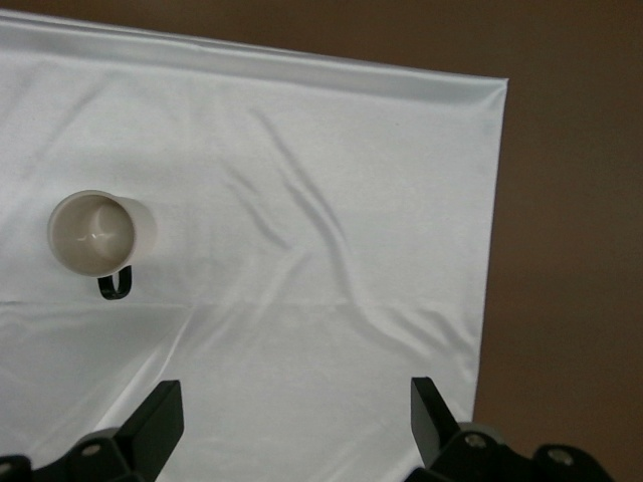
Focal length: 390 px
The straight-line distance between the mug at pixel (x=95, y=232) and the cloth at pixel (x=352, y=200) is 33.5 centimetres.
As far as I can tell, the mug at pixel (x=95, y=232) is 49.5 centimetres from the camera.
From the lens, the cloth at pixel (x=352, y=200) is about 52.6 centimetres away.
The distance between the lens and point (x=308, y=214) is 52.1 centimetres.
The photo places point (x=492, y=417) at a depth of 56.9 centimetres.
